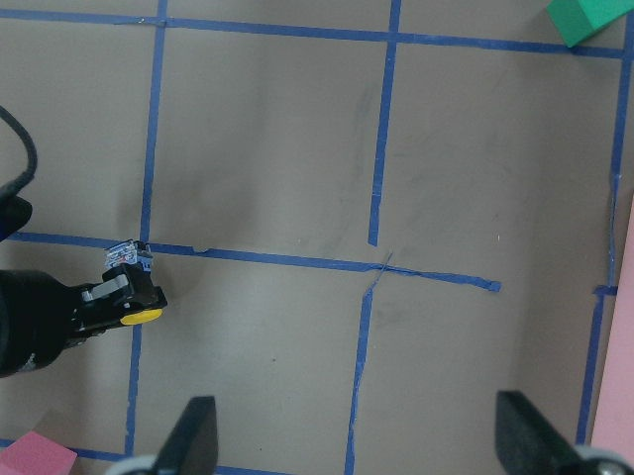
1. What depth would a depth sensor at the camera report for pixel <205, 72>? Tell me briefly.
Depth: 48.1 cm.
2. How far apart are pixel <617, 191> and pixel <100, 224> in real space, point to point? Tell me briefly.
54.0 cm or so.
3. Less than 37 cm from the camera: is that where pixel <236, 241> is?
no
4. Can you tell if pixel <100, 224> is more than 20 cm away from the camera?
yes
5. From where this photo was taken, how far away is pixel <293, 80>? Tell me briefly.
About 47.6 cm from the camera.
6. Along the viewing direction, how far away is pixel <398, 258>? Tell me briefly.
48.0 cm, roughly.
